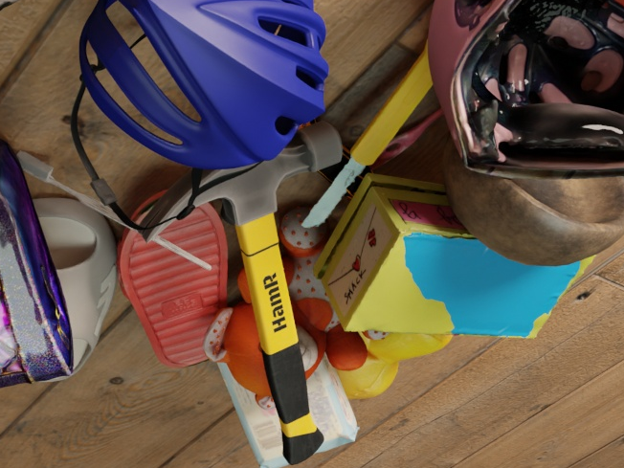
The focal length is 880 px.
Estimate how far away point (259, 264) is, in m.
0.720
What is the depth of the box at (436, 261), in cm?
78.9
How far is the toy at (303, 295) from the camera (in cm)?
83.5
